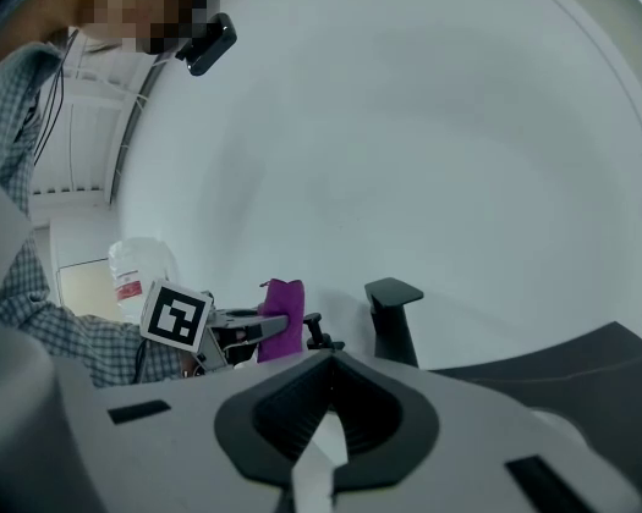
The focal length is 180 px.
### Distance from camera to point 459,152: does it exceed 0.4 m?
No

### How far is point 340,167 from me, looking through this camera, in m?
0.288

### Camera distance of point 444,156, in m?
0.210

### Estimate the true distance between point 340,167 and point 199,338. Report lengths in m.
0.309

